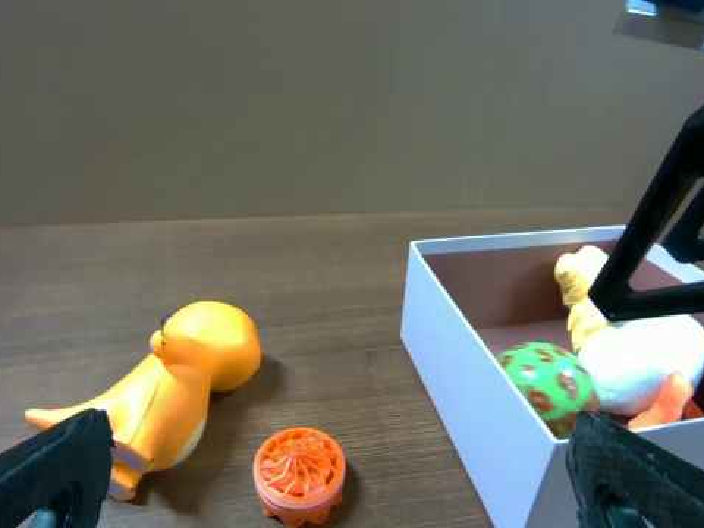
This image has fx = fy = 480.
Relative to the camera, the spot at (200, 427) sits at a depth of 278 mm.
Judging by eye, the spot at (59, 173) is 560 mm from the camera.
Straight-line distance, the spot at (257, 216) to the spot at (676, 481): 588 mm.
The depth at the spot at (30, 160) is 548 mm.
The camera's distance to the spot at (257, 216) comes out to 622 mm.
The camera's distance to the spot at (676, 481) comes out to 66 mm.
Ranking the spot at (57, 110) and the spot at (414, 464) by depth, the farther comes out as the spot at (57, 110).
